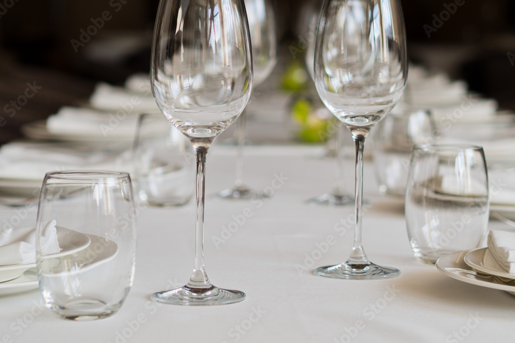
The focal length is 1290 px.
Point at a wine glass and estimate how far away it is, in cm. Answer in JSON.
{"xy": [200, 97], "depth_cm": 96.0}
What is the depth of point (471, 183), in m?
1.079
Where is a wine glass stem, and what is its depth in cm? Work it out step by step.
Location: (199, 221)
Endpoints: (199, 144), (199, 287)
Span in the image = 287 - 144 = 143 px
Real span ~ 10.7 cm
Distance = focal length * real span / span in the image = 1290 * 10.7 / 143 = 96.5 cm
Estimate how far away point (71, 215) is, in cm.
88.7
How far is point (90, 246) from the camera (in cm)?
88.7
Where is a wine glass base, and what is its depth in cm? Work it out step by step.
Location: (199, 296)
Endpoints: (151, 296), (244, 296)
Span in the image = 244 - 151 = 93 px
Real span ~ 6.9 cm
Distance = focal length * real span / span in the image = 1290 * 6.9 / 93 = 95.7 cm
